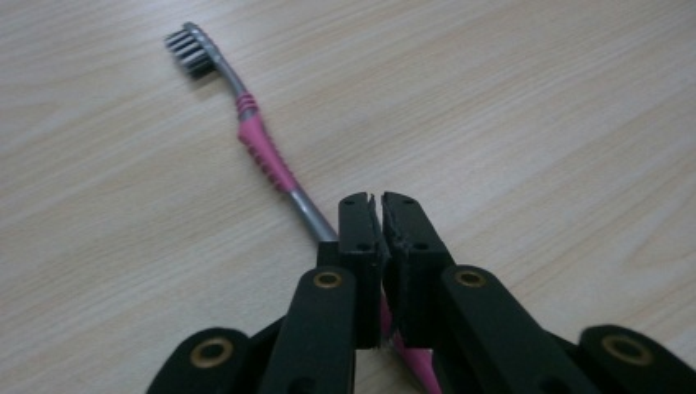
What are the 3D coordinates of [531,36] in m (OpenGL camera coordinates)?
(0.084, 0.073, -0.162)

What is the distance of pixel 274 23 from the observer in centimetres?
17.2

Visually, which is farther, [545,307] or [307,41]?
[307,41]

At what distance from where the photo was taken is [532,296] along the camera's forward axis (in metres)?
0.114

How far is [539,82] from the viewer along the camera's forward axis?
0.150 metres

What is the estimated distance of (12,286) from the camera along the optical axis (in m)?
0.122

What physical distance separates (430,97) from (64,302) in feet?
0.505

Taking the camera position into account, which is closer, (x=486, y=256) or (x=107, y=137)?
(x=486, y=256)

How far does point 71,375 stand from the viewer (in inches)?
4.29

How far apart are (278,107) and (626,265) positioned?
14.0cm

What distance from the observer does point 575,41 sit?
15.9 centimetres

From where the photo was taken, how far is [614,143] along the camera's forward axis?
137mm

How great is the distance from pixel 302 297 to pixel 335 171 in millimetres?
77

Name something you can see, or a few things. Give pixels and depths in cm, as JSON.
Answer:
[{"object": "toothbrush", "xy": [263, 151], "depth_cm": 13.4}]

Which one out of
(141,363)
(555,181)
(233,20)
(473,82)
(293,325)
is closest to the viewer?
(293,325)

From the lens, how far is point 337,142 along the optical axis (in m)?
0.142

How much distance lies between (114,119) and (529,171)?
0.171m

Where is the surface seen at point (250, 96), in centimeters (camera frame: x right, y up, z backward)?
(-4.1, 4.2, -14.8)
